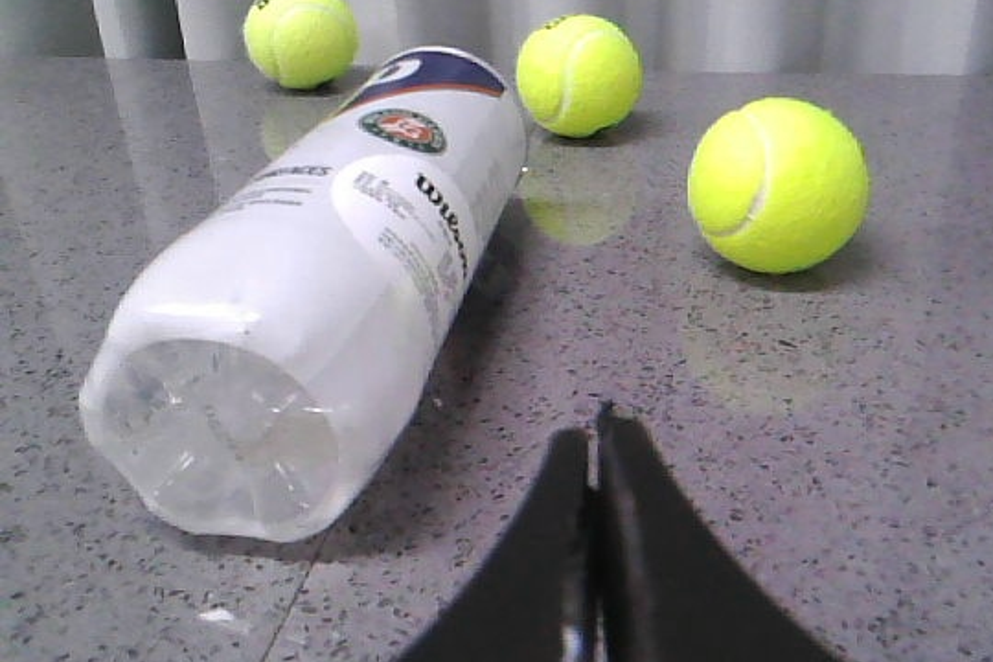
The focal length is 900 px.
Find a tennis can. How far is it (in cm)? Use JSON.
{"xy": [311, 302], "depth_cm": 20.5}
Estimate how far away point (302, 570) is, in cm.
21.5
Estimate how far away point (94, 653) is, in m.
0.194
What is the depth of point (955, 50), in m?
0.631
